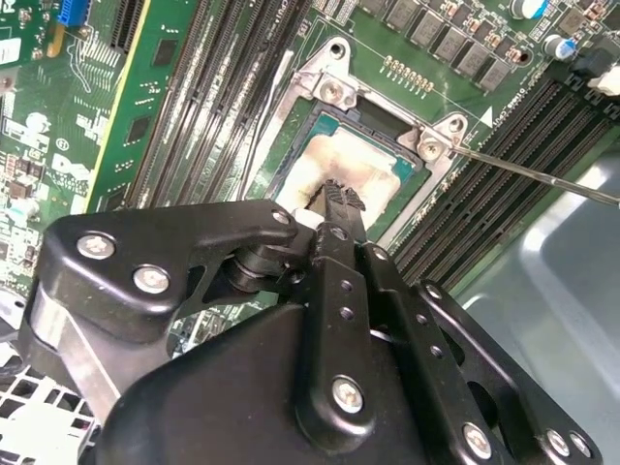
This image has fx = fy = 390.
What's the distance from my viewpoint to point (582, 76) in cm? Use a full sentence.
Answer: The distance from the camera to point (582, 76) is 13.1 cm.
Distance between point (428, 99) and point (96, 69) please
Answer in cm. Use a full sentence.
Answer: Point (428, 99) and point (96, 69) sit about 12.8 cm from each other.
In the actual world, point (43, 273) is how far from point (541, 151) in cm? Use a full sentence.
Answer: As the crow flies, point (43, 273) to point (541, 151) is 17.5 cm.
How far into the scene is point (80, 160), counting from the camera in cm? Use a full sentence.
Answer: Point (80, 160) appears at a camera distance of 16.4 cm.
